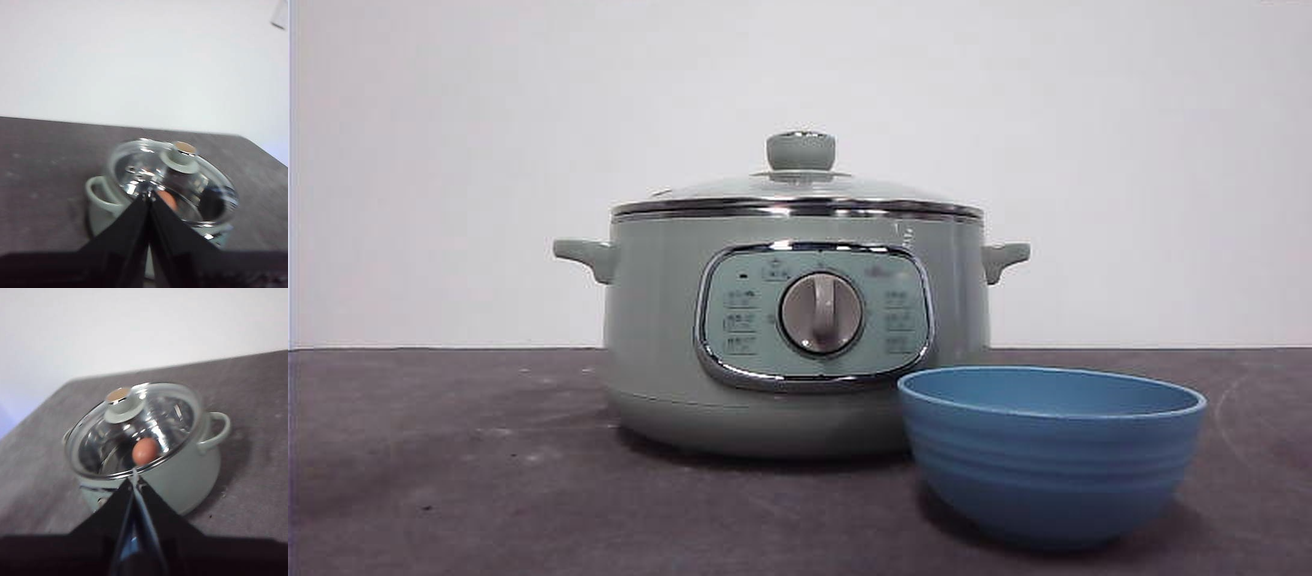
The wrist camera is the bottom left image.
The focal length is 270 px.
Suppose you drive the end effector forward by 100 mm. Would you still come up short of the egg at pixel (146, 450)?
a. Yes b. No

a.

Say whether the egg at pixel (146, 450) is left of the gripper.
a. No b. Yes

a.

